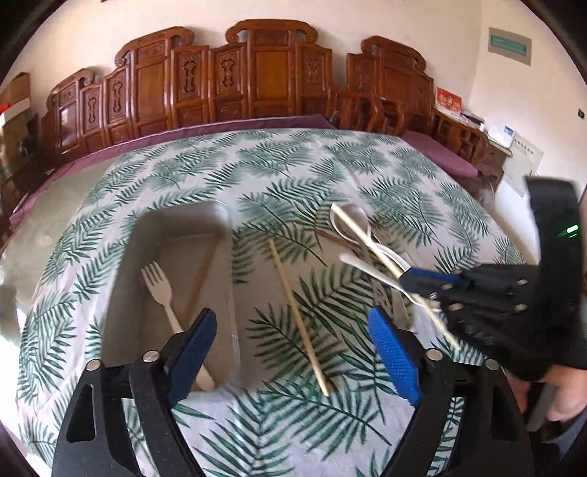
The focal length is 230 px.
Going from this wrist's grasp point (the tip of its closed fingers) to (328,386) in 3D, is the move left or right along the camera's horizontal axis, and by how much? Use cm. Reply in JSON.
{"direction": "right", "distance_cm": 3.2}

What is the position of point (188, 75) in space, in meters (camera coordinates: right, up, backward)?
(-0.583, 0.972, -0.871)

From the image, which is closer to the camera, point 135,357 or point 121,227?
point 135,357

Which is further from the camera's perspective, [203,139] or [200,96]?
[200,96]

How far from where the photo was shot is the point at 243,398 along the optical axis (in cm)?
16.0

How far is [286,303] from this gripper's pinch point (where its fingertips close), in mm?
101

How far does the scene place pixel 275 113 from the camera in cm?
110.9

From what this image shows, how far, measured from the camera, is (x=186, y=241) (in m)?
0.277

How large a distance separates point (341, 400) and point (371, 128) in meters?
0.885

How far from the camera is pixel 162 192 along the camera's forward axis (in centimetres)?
36.2

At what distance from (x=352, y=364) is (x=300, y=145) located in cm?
50.6

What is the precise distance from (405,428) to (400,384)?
5.41 inches

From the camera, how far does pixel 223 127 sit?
975 millimetres

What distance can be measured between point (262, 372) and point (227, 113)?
4.206 feet

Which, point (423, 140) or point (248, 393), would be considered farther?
point (423, 140)

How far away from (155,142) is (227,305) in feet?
3.499

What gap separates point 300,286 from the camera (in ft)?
0.805

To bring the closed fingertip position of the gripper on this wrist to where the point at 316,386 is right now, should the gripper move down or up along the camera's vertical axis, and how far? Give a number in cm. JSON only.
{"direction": "down", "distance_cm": 8.5}

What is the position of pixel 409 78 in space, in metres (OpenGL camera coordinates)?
(0.796, 1.168, -1.047)

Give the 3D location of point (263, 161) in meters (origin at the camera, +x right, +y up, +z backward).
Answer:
(-0.062, 0.188, -0.451)

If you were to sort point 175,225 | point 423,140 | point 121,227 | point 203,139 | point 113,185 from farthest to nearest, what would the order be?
point 423,140 > point 203,139 > point 113,185 > point 121,227 > point 175,225

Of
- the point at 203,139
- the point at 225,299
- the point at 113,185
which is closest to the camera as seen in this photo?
the point at 225,299

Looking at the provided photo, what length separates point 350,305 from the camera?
0.231 meters

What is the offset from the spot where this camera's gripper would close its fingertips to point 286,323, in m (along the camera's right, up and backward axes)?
(-0.006, -0.038, -0.084)

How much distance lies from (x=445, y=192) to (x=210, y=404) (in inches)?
23.34

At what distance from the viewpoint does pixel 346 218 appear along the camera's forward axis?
291 mm

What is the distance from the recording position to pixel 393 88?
3.588 feet
